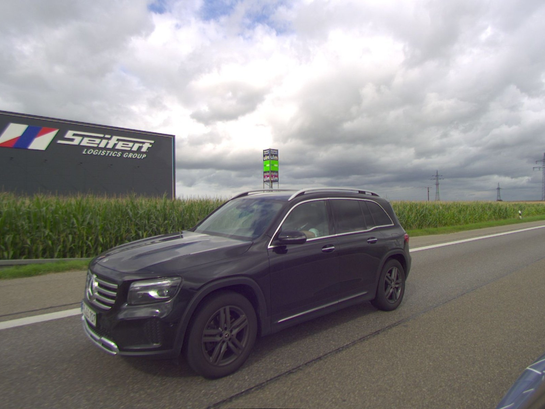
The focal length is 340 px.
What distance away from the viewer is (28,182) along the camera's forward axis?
46.5 metres

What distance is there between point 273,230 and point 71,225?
8.17 meters

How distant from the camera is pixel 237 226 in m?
4.89

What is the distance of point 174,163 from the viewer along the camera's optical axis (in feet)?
202

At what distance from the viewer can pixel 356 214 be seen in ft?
14.8

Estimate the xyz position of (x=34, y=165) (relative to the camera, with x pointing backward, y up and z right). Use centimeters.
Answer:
(-4701, 529, -3358)

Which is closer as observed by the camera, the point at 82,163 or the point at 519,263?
the point at 519,263

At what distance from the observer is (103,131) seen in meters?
53.2

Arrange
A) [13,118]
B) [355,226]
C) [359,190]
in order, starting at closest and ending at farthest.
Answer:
[355,226], [359,190], [13,118]

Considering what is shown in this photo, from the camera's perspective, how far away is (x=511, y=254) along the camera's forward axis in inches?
391

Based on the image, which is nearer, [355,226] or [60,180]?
[355,226]

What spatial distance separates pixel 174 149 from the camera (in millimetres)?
61448

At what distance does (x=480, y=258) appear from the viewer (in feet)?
30.5

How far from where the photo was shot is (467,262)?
8.45 m

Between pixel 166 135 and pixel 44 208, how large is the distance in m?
53.3

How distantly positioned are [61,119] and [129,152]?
10.7 metres

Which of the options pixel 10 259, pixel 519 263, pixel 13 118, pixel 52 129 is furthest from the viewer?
pixel 52 129

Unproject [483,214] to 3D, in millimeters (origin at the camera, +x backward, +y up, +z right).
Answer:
(-34566, -994, 21311)

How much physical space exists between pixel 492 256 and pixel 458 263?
6.43 feet

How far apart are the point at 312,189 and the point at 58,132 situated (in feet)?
180

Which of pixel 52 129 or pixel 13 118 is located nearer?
pixel 13 118

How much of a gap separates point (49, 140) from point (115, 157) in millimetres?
9262

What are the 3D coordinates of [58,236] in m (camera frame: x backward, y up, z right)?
(-10.28, -0.94, -6.60)
